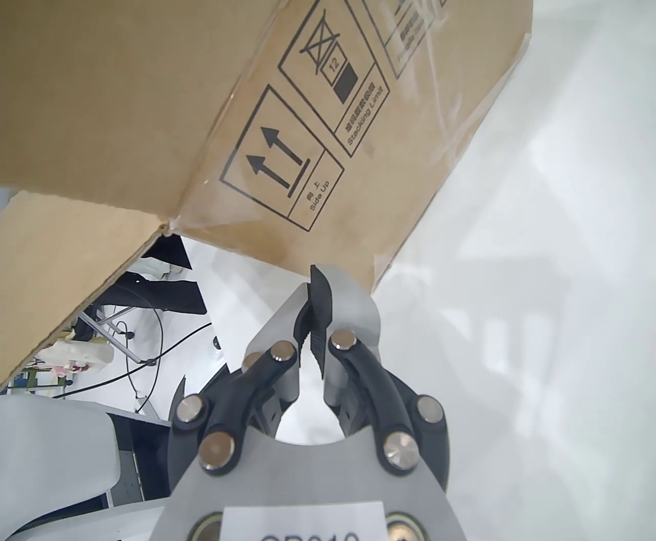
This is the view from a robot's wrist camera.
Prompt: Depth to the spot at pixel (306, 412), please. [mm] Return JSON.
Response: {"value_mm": 220}

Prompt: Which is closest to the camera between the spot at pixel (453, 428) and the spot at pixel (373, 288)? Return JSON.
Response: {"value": "spot at pixel (453, 428)"}

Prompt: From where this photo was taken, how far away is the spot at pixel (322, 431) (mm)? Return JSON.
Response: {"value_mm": 209}

